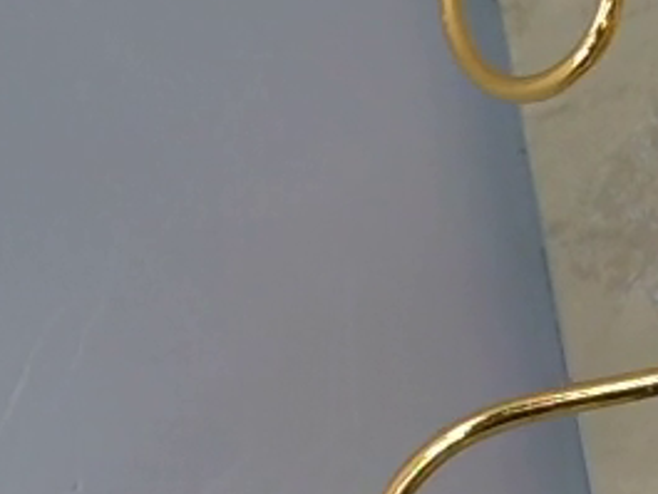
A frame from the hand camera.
(1) Now find how far the spot at x=43, y=157 is from the spot at x=443, y=162. In millimetres, please. Roughly is fine. Reply in plain English.
Solution: Just about 221 mm.
(2) The spot at x=443, y=162 is how far from the camera? In millimetres, please. Roughly is fine. Reply in plain English.
Solution: I'd say 548 mm.
(3) Straight-line distance, the spot at x=634, y=333 to the spot at x=127, y=430? In millimetres, please. Roughly is fine. Reply in plain English.
Solution: Approximately 246 mm.
(4) What's the as-the-crow-flies distance from the spot at x=445, y=239 to the spot at x=597, y=110? In millimetres, please. Roughly is fine. Reply in plain English.
Solution: ~103 mm
(5) What is the depth value of the spot at x=597, y=110? In millimetres, please. Roughly is fine. Reply in plain English.
Solution: Looks like 539 mm.
